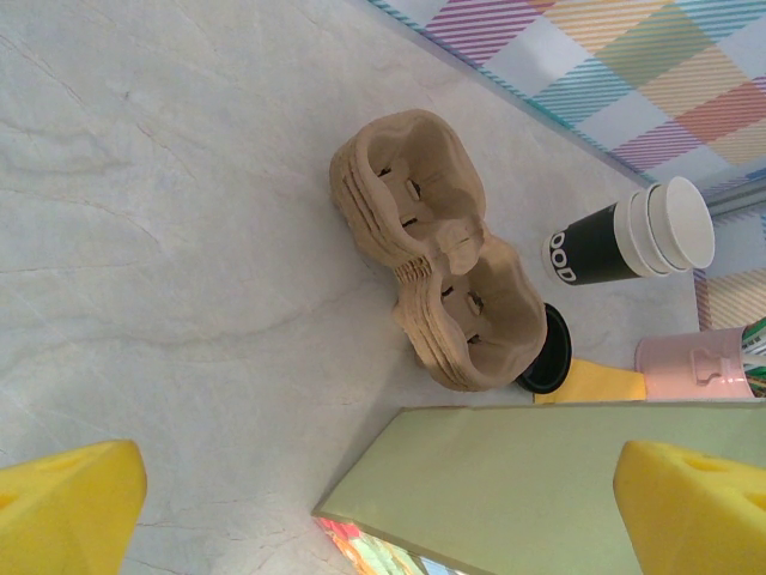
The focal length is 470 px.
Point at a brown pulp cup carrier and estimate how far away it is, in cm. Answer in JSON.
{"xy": [408, 191], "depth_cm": 38.6}
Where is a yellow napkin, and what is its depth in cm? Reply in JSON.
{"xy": [591, 382], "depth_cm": 52.5}
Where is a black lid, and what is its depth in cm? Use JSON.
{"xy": [546, 374], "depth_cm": 46.4}
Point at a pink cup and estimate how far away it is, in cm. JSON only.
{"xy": [689, 365], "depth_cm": 53.5}
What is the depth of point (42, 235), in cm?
27.5
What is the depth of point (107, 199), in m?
0.298
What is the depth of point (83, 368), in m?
0.272
